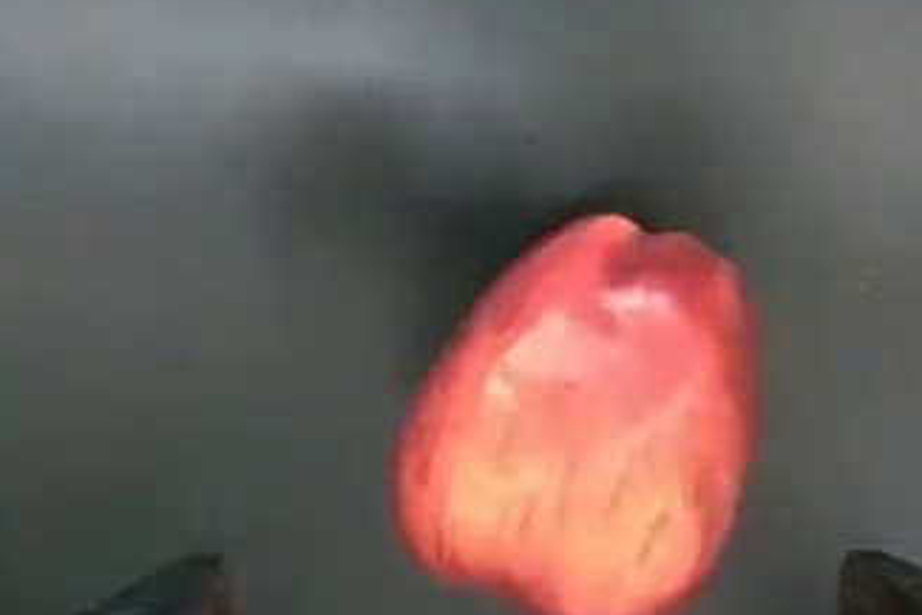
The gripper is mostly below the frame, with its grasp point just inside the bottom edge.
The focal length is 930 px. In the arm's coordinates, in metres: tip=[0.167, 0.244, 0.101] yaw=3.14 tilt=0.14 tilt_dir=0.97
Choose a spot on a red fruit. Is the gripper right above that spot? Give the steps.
Red fruit: pixel (580, 426)
Going straight down, the gripper lands at: (558, 436)
Offset right in the image ≈ 0.003 m
Offset up in the image ≈ 0.001 m
Image right, in the arm's axes = (cos(yaw), sin(yaw)) = (cos(3.14), sin(3.14)) = (-1.000, 0.002)
Image up, in the arm's axes = (-sin(yaw), cos(yaw)) = (-0.002, -1.000)
Move = offset right · image right + offset up · image up = 0.003 · (-1.000, 0.002) + 0.001 · (-0.002, -1.000) = (-0.003, -0.001) m
Target = tip + move = (0.167, 0.244) + (-0.003, -0.001) = (0.164, 0.243) m
Length of the move = √((-0.003)² + (-0.001)²) = 0.003 m
Lined up (within 0.02 m)? 0.003 < 0.02, so yes
